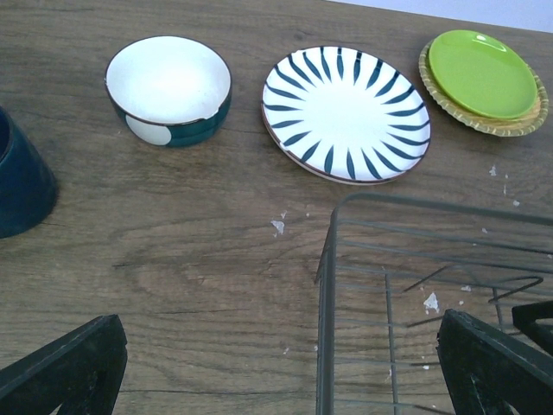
Input: If the gripper closed right now aiming at the mug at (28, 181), on which side of the gripper, from the camera's view, would the mug be left behind, right or left?
Output: left
Input: Suppose the planner flips the frame vertically. Which side, right or left, holds the cream bowl at (168, 82)?
Output: left
Input: From the camera's view, which side of the mug, right or left, is farther from the gripper?
Output: left
